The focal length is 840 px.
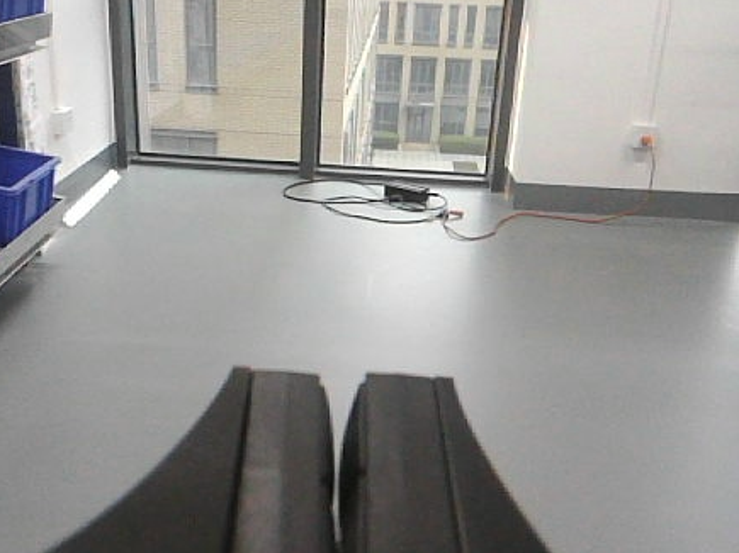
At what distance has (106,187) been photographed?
10.224 feet

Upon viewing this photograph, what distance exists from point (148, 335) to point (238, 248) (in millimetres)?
583

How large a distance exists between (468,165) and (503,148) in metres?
0.160

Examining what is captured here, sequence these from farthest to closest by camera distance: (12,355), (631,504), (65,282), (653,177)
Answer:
(653,177), (65,282), (12,355), (631,504)

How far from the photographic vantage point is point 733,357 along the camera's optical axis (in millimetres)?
2271

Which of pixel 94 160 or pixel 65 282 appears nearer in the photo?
pixel 65 282

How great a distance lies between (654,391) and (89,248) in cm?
172.0

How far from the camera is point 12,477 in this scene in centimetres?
159.9

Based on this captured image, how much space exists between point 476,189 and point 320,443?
3179mm

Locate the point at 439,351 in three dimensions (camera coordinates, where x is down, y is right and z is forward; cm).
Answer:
(19.1, 17.5, 215.6)

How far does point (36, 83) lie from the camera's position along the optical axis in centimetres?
259.9

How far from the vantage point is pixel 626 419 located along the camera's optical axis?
6.387 feet

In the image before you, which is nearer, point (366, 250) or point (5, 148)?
point (5, 148)

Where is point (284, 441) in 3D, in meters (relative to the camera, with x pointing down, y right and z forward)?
(0.020, -0.010, 0.103)

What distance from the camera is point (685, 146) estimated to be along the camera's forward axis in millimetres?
3052

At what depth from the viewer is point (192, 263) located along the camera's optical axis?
260.9cm

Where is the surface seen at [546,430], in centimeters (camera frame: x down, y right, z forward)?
(33.6, 38.5, 189.4)

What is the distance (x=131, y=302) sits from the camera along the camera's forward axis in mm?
2328

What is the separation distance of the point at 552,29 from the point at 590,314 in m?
1.133

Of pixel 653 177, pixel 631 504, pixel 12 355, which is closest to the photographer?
pixel 631 504

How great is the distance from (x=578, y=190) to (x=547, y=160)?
0.153m

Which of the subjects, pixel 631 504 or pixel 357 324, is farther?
pixel 357 324

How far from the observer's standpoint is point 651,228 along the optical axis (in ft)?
9.492
